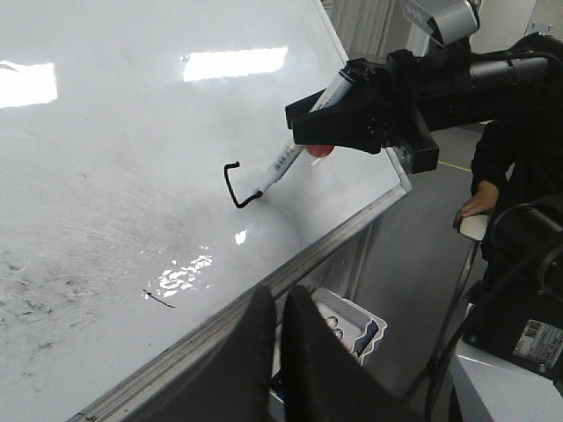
How far does the spot at pixel (x=508, y=276) lie from the point of view of this shot? Report lengths in mm. A rough figure will do. Leave out the unit.
437
How far does the spot at pixel (x=233, y=36) lie from the point of view of this shot? Report lengths in mm. A rough figure will do. Leave out the unit.
445
How far does the spot at pixel (x=19, y=132) lie from the point of view of this shot? Report lengths in mm. A rough figure will do. Leave out the unit.
256
How far does the spot at pixel (x=272, y=333) lie from the point of view of this shot? Report lengths in mm. A rough figure will do. Leave out the unit.
88
How far does the spot at pixel (x=215, y=180) lie from the point of view of this shot? Report lengths in mm. A rough figure will do. Leave out the unit.
361
